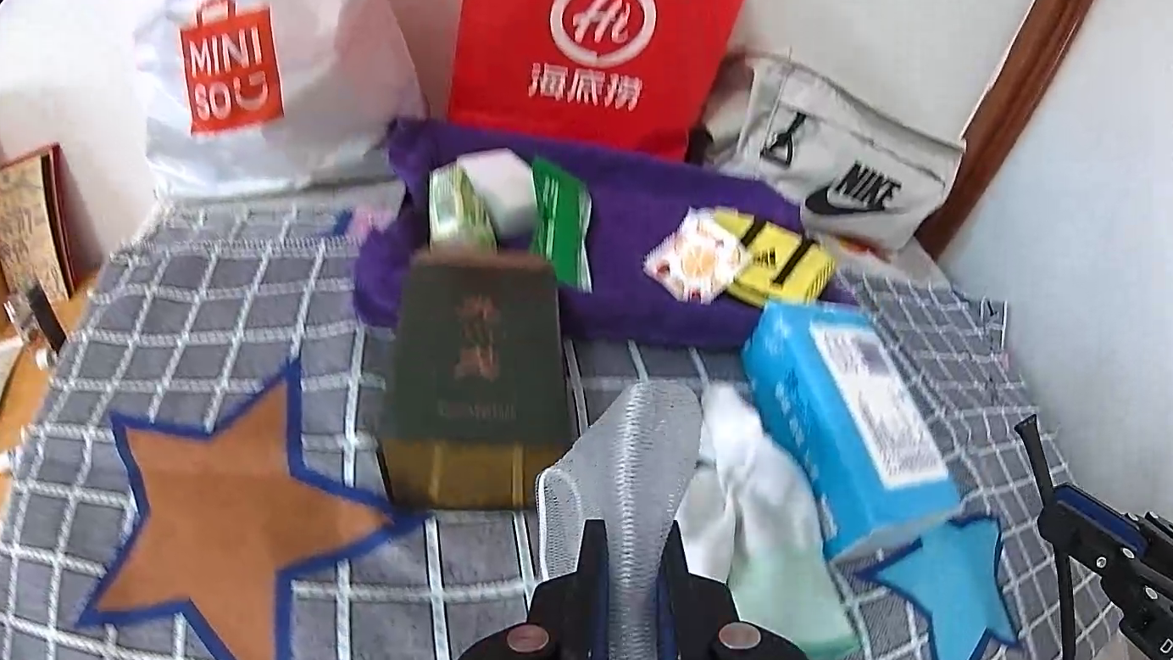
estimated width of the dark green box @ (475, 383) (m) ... 0.08
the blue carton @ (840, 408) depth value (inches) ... 11
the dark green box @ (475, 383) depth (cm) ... 21
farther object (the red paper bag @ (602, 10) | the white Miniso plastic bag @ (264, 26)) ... red paper bag
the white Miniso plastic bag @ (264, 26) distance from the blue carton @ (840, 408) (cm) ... 43
